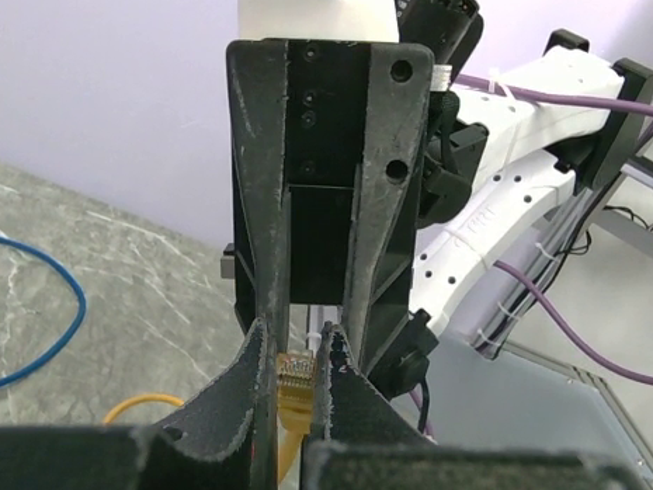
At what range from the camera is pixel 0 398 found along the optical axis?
0.419 meters

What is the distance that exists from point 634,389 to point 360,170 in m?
1.051

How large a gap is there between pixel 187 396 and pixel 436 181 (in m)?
0.325

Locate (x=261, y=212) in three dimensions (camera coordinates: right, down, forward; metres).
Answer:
(-0.020, -0.010, 0.174)

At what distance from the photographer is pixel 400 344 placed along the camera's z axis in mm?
481

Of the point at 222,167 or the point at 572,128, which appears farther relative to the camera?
the point at 222,167

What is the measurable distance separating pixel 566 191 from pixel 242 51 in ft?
1.329

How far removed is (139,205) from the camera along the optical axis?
2.533 feet

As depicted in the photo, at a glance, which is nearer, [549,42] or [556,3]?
[549,42]

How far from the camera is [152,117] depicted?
0.722 meters

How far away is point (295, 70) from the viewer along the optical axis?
0.624 ft

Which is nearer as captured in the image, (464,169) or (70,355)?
(464,169)

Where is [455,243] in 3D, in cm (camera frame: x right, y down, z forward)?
(11.9, -0.1, 50.5)

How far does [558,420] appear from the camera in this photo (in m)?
0.800

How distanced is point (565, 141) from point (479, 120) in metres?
0.167

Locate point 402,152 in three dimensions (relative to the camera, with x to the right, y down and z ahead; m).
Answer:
(0.024, -0.030, 0.179)

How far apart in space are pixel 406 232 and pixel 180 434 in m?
0.140

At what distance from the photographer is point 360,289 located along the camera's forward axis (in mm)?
162

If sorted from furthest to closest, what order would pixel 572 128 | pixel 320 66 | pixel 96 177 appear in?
pixel 96 177
pixel 572 128
pixel 320 66

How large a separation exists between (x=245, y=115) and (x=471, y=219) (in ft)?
1.194

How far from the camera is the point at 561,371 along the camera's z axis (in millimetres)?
939

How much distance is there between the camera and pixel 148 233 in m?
0.726

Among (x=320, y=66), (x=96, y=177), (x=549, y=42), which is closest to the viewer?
(x=320, y=66)
